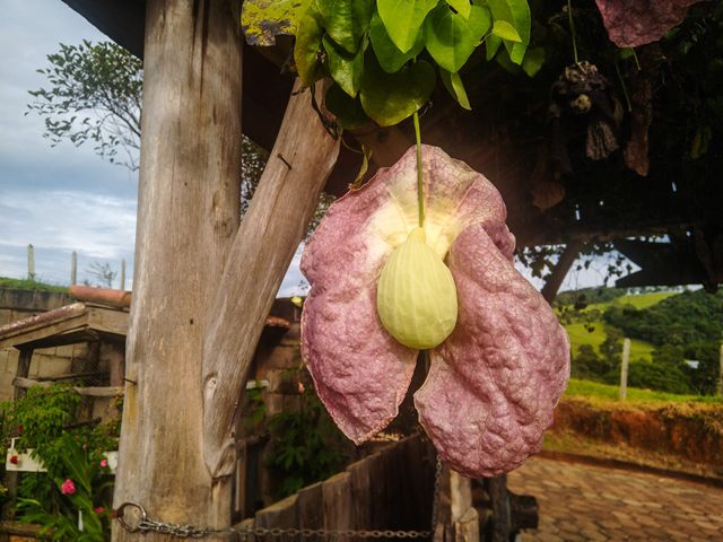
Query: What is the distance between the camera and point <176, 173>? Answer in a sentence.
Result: The z-distance from the camera to point <176, 173> is 1.333 m.
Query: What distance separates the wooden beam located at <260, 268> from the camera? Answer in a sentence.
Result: From the viewpoint of this photo, the wooden beam located at <260, 268> is 1.293 m away.
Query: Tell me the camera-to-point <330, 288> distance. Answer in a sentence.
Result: The depth of point <330, 288> is 0.808 m.
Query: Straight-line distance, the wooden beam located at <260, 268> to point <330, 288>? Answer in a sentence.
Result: The wooden beam located at <260, 268> and point <330, 288> sit about 0.508 m from each other.
